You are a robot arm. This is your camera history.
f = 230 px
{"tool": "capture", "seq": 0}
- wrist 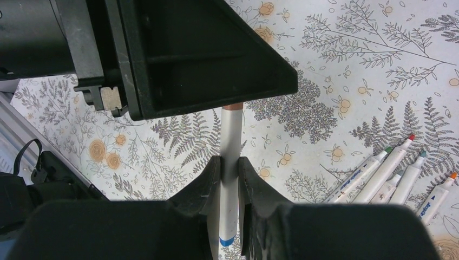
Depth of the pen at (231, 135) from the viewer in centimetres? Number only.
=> 13.6
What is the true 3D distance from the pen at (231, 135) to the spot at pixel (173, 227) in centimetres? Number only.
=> 9.7
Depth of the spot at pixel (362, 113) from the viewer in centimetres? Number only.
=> 27.6
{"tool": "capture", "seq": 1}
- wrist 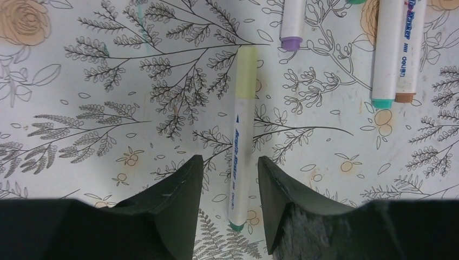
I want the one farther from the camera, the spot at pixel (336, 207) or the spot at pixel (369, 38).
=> spot at pixel (369, 38)
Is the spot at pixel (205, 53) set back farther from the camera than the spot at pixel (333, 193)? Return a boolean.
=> False
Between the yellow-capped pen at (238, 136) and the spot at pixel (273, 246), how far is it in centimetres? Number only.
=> 7.5
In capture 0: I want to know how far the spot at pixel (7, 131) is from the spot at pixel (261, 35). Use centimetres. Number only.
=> 55.0
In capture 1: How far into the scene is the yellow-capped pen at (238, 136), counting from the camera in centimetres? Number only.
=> 15.5
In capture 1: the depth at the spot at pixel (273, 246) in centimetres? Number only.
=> 9.4
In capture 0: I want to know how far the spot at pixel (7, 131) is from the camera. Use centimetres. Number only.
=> 48.3
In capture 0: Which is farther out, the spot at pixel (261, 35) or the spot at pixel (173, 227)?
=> spot at pixel (261, 35)
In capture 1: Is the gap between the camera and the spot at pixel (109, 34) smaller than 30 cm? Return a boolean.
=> True
